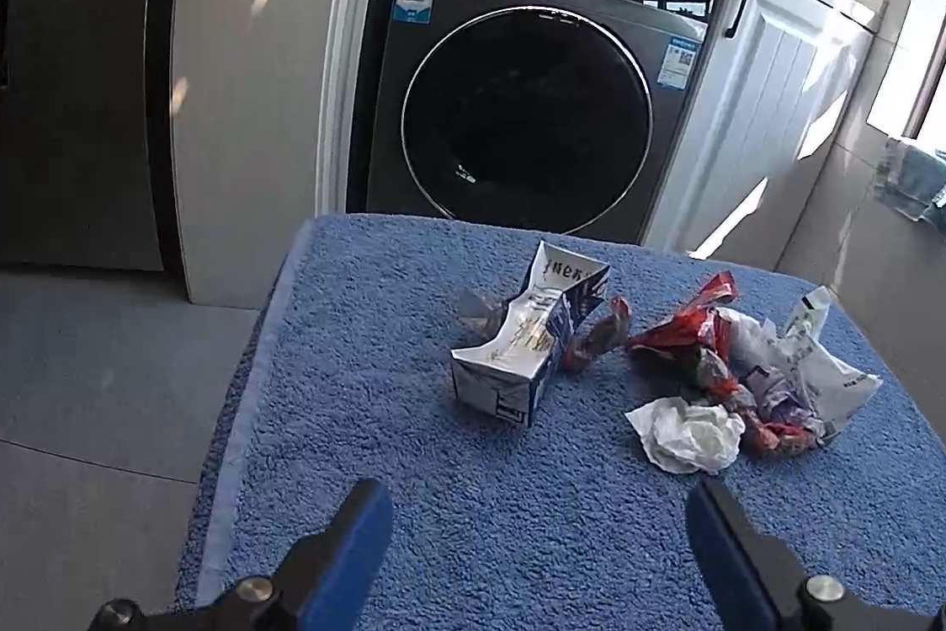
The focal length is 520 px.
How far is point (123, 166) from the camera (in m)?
0.786
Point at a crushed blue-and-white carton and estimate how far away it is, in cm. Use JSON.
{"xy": [525, 339], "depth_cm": 29.9}
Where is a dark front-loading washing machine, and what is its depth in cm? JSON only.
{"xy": [531, 108], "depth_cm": 90.1}
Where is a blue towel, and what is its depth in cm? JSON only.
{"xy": [548, 622], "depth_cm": 21.3}
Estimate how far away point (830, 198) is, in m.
1.079
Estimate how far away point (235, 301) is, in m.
1.009
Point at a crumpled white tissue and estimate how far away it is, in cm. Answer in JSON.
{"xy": [687, 435], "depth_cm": 29.9}
